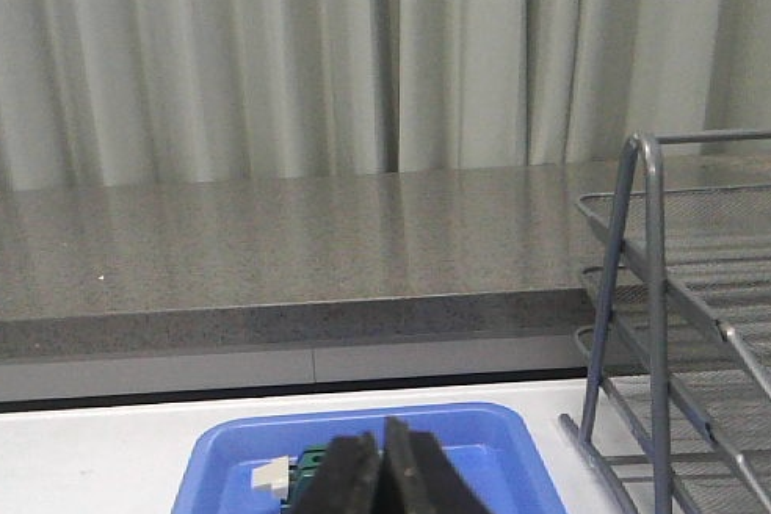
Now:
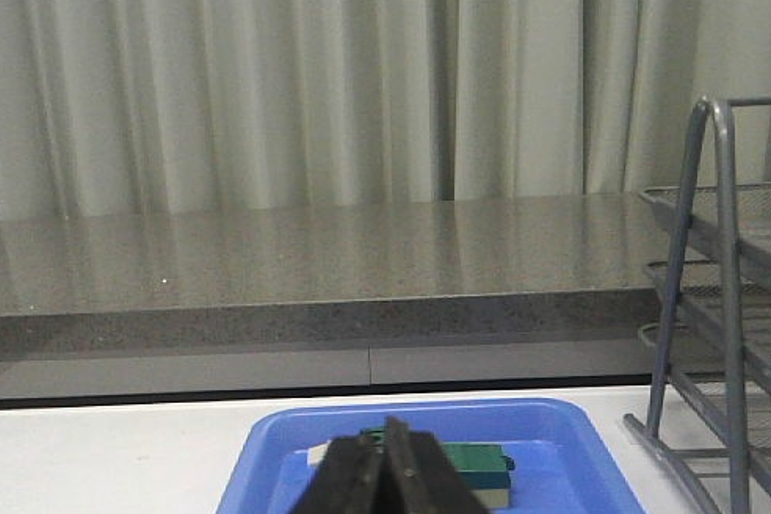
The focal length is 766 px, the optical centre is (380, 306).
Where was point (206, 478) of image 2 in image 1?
[150, 494]
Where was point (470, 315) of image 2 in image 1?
[412, 315]
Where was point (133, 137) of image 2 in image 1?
[64, 106]
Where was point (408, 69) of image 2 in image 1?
[349, 39]
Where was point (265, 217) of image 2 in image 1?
[206, 193]
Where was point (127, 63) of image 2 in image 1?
[54, 29]
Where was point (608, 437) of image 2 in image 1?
[544, 442]
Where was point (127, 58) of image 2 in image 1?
[53, 24]
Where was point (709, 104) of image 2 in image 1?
[639, 141]
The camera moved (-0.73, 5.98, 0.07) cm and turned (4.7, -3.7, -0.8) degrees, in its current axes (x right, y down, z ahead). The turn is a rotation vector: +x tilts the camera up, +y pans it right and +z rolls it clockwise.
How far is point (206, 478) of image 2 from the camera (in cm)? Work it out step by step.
Match in image 1: (150, 494)
Lens distortion: small
Without the rotation = (150, 494) rotated by (-4.7, 3.7, 0.8) degrees = (195, 555)
Parallax in y = 555 − 478 = 77 px
Pixels from centre = 555 − 306 = 249 px
Depth = (focal length × move down − pixels from centre × move ahead) ÷ parallax = (766 × 5.98 − 249 × 0.07) ÷ 77 = (4580.68 − 17.43) ÷ 77 = 4563.25 ÷ 77 = 59.3 cm
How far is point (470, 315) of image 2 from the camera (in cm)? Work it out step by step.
Match in image 1: (412, 315)
Lens distortion: small
Without the rotation = (412, 315) rotated by (-4.7, 3.7, 0.8) degrees = (461, 379)
Parallax in y = 379 − 315 = 64 px
Pixels from centre = 379 − 306 = 73 px
Depth = (focal length × move down − pixels from centre × move ahead) ÷ parallax = (766 × 5.98 − 73 × 0.07) ÷ 64 = (4580.68 − 5.11) ÷ 64 = 4575.57 ÷ 64 = 71.5 cm
